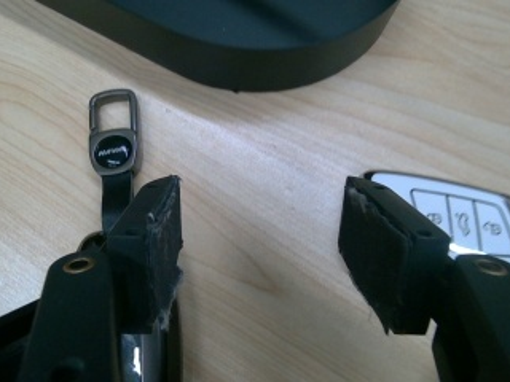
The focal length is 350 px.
State which way the carabiner clip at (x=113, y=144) must move sideways for it to be horizontally centred in the photo.
=> Right
in the image, relative to the silver car key fob, is the carabiner clip left or right?
=> Left
Is the carabiner clip over 4 cm wide?
=> No
Is the silver car key fob down or up from the carabiner clip, going by the image?
=> Down
